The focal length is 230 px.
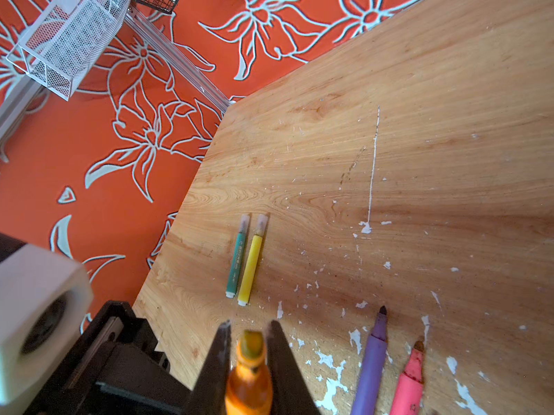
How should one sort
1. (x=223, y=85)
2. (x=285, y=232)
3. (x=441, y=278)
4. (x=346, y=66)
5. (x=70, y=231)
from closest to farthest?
(x=441, y=278) < (x=285, y=232) < (x=346, y=66) < (x=70, y=231) < (x=223, y=85)

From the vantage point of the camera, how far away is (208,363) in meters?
0.07

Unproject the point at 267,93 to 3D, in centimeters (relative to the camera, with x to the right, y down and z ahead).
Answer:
(-2.8, -28.6, 61.4)

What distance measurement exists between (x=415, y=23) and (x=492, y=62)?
0.514ft

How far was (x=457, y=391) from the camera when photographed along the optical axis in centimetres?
18.2

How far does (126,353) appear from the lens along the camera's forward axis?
0.395ft

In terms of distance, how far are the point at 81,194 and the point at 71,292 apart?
0.63 m

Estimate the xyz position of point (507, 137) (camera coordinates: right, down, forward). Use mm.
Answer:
(201, -59, 230)

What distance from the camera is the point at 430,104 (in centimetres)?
29.3

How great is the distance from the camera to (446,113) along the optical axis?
0.28 m

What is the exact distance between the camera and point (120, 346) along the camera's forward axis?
0.401 feet

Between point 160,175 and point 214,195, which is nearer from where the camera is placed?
point 214,195

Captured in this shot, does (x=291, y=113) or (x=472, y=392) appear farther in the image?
(x=291, y=113)

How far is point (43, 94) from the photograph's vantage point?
47.7 cm

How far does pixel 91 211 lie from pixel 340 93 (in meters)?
0.64

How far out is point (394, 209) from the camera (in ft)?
0.87

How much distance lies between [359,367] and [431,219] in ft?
0.47

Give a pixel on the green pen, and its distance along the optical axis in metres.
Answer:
[237, 257], 0.383 metres
